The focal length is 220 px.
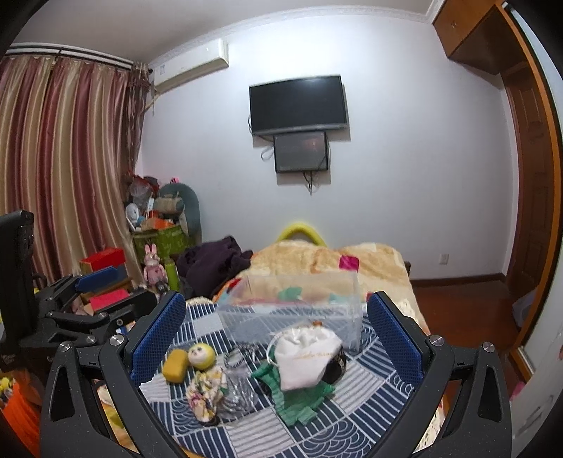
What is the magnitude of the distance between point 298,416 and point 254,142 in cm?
171.2

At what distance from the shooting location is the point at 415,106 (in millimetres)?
1184

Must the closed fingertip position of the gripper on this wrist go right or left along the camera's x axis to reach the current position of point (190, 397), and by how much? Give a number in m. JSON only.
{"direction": "left", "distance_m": 0.120}

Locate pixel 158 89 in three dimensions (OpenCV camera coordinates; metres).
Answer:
(-1.207, -1.494, 1.647)

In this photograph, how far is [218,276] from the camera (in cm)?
84.6

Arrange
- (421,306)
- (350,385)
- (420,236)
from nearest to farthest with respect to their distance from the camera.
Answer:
(350,385)
(421,306)
(420,236)

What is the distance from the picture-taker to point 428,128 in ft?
3.943

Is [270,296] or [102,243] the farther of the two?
[102,243]

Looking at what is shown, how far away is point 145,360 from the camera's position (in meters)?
0.067

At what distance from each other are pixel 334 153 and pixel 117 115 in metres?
2.064

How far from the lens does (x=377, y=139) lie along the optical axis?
1.355 m

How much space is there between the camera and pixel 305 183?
1.591 metres

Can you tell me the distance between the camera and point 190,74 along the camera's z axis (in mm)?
1512

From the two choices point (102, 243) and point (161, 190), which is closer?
point (102, 243)

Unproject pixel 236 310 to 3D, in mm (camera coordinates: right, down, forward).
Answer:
(-80, 157, 427)

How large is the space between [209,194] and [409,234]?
1685mm

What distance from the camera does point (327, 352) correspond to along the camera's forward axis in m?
0.243

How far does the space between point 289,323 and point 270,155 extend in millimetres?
1484

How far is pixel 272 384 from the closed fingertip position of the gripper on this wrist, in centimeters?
19.6

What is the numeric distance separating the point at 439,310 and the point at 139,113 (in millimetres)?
3249

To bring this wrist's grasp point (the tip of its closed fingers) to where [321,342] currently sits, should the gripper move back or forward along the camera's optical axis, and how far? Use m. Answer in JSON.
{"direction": "forward", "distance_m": 0.132}

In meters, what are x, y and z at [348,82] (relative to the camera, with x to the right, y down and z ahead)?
(0.558, -1.140, 1.286)

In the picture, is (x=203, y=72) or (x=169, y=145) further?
(x=169, y=145)

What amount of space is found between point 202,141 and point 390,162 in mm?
1548

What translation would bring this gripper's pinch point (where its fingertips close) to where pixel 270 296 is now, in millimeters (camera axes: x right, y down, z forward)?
(-12, 110, 368)

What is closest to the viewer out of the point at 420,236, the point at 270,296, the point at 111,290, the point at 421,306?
the point at 270,296

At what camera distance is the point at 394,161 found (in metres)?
1.358
